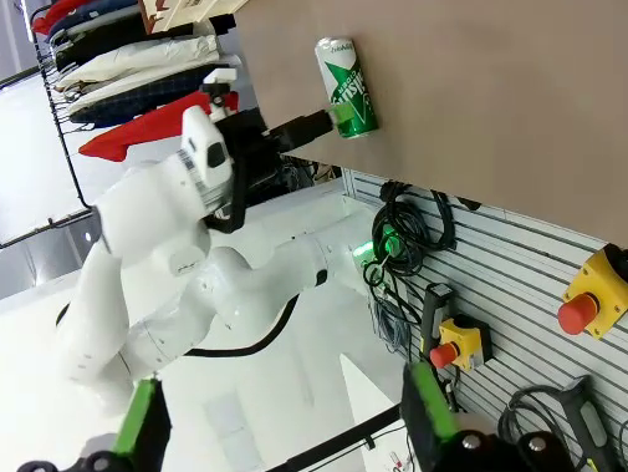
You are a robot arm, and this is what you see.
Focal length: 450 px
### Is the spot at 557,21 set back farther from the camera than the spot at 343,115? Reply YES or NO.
NO

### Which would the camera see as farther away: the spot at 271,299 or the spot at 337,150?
the spot at 271,299

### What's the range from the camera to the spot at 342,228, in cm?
The camera is 97.0 cm from the spot at 342,228.

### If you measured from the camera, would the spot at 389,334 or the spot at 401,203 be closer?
The nearer one is the spot at 401,203.

